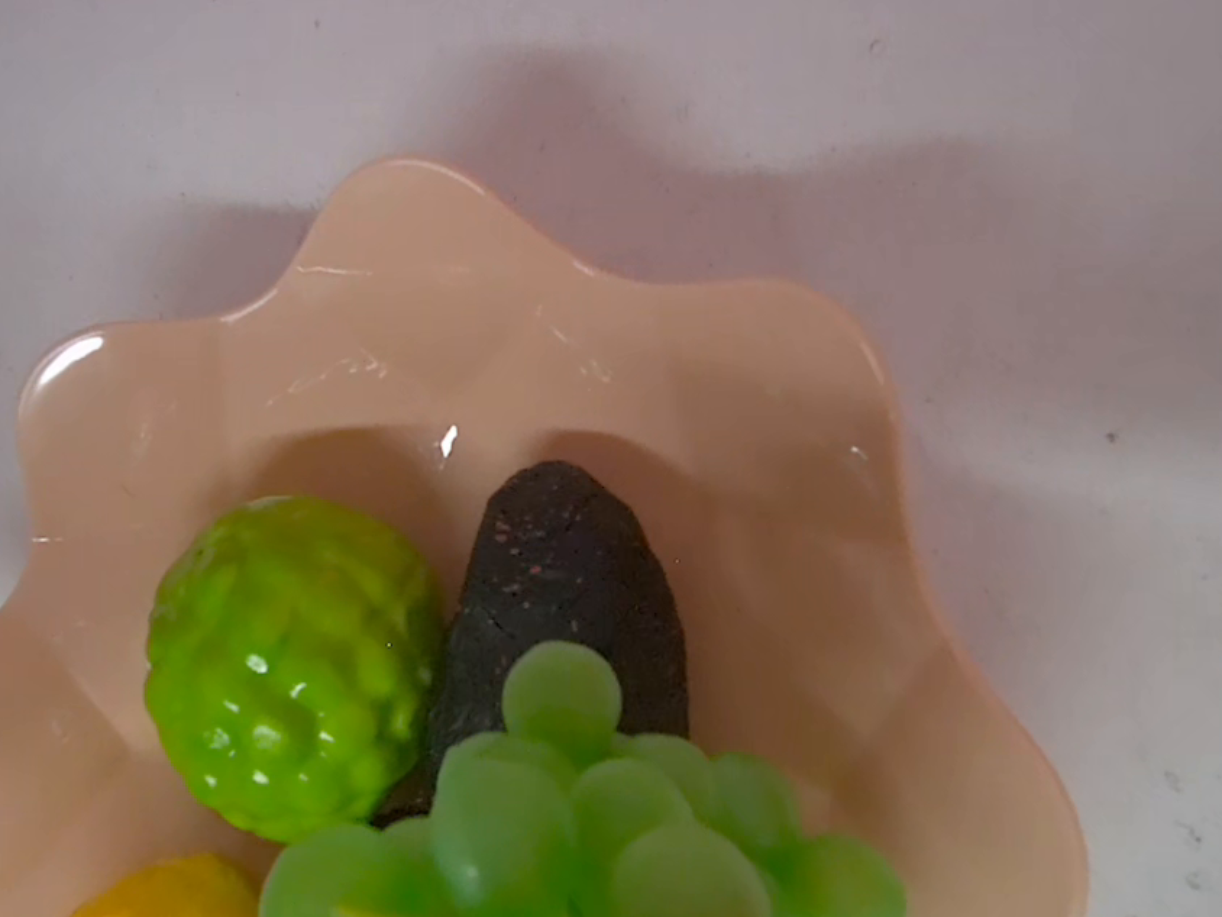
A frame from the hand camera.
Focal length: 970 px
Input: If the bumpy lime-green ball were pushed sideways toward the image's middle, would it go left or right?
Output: right
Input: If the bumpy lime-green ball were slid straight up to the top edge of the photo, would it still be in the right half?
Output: no
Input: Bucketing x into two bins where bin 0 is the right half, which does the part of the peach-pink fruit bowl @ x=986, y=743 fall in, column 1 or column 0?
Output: column 0
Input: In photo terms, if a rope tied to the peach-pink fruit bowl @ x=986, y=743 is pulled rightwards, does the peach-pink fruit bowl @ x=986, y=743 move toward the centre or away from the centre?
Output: away from the centre
